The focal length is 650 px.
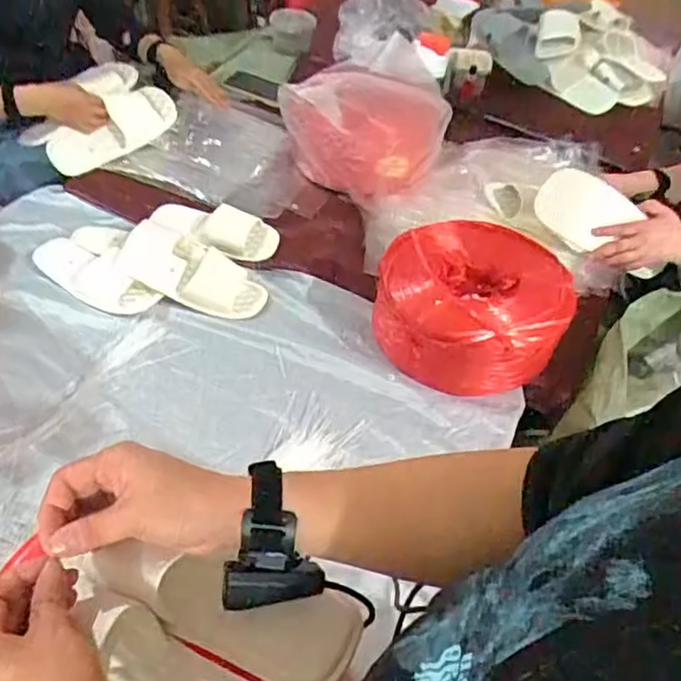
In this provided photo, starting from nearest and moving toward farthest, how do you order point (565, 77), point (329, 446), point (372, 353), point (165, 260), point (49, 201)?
point (329, 446), point (372, 353), point (165, 260), point (49, 201), point (565, 77)

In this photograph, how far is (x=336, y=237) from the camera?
1.21 metres

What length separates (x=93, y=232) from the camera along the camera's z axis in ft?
3.83

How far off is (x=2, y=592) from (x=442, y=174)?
1096mm

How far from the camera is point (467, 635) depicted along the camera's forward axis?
0.27 metres

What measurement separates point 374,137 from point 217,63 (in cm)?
91.2

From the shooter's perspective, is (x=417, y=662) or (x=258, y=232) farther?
(x=258, y=232)

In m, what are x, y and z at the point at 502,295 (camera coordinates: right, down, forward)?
(0.241, -0.067, 0.968)

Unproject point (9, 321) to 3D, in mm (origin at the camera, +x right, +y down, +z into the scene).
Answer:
(-504, -29, 993)

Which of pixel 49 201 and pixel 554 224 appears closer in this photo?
pixel 554 224

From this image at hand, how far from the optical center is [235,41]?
180.3cm

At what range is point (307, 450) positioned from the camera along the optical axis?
0.89m

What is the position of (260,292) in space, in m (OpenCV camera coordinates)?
(-0.135, -0.082, 1.103)

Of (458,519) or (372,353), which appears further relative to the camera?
(372,353)

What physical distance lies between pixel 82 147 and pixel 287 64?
26.88 inches

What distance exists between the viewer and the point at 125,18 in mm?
1575

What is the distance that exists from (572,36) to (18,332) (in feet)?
4.66

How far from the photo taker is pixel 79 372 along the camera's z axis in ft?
3.08

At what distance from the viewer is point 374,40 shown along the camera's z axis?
4.692ft

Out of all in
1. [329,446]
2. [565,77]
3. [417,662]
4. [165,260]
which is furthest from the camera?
[565,77]

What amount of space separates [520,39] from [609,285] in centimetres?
75.5

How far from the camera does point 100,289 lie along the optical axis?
3.513 ft

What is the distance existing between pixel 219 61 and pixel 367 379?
52.01 inches
